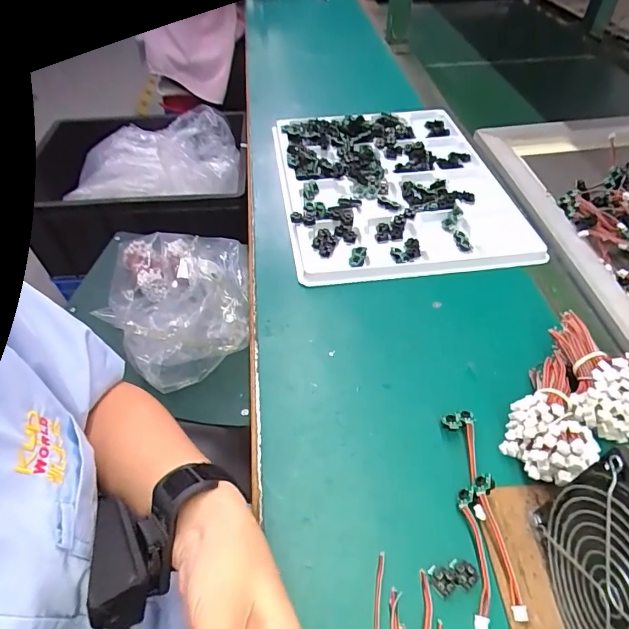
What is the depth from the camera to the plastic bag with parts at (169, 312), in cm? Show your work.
Edge pixels: (169, 233), (169, 393)
Actual size across the view ≈ 27.8 cm
Apparent size = 393 - 233 = 160 px
Focal length ≈ 440 px
Depth = focal length · actual size / apparent size = 440 · 27.8 / 160 = 76.5 cm
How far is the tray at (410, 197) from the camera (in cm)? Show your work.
Edge pixels: (294, 264), (543, 240)
Actual size across the view ≈ 33.0 cm
Apparent size = √((543 - 294)² + (264 - 240)²) = 250 px
Depth = focal length · actual size / apparent size = 440 · 33.0 / 250 = 58.1 cm
